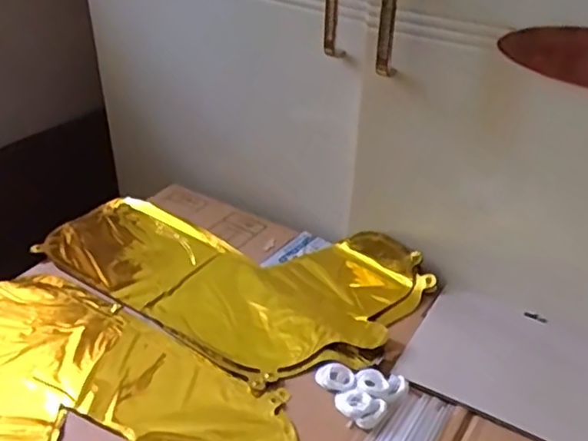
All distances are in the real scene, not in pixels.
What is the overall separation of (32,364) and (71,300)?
0.10m

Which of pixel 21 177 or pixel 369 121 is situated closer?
pixel 369 121

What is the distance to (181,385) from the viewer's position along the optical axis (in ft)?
1.81

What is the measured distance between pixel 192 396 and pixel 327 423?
12.0 cm

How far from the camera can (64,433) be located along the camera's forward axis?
1.674 ft

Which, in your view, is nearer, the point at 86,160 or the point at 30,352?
the point at 30,352

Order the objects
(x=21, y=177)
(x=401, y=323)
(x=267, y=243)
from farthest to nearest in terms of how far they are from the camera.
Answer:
1. (x=21, y=177)
2. (x=267, y=243)
3. (x=401, y=323)

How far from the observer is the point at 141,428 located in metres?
0.52

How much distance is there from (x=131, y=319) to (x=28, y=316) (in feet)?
0.35

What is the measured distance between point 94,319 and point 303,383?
0.732ft

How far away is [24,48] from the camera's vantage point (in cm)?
107.4

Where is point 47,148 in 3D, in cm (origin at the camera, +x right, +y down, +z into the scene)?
(-40.9, -11.9, 102.7)

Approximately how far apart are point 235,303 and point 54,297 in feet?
0.63

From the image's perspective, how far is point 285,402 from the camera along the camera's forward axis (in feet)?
1.80

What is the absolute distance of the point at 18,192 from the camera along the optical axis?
1021 mm

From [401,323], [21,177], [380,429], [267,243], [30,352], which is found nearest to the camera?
[380,429]

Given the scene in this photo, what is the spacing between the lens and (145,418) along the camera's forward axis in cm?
52.4

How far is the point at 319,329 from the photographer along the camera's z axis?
613 mm

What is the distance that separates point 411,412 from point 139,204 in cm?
45.4

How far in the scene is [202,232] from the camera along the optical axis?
0.78 m

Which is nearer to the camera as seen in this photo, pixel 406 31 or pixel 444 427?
pixel 444 427

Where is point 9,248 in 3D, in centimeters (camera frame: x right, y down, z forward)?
(-48.0, 4.7, 104.5)

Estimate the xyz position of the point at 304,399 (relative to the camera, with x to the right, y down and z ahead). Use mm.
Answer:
(10, 159, 550)
